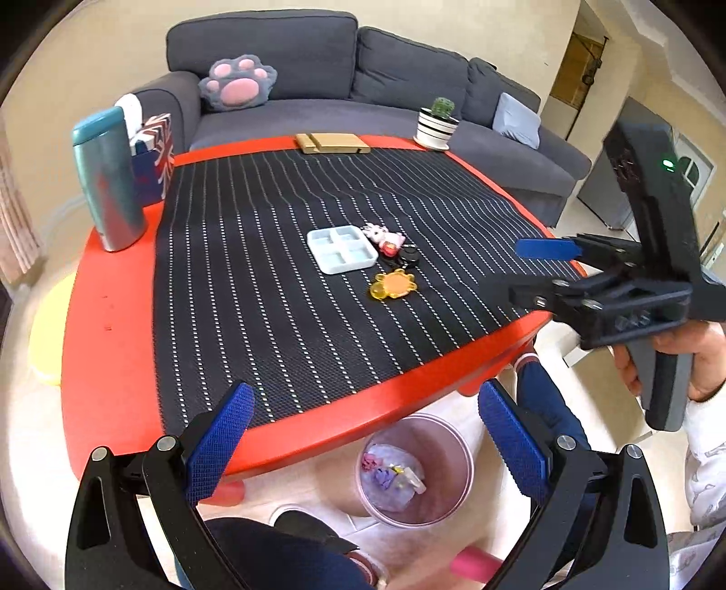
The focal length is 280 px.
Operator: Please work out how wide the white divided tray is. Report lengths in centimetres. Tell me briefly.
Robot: About 6.0 cm.
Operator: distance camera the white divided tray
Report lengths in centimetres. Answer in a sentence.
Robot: The depth is 26.6 cm.
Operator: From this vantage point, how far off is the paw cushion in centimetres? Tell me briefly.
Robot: Somewhere near 64.5 cm.
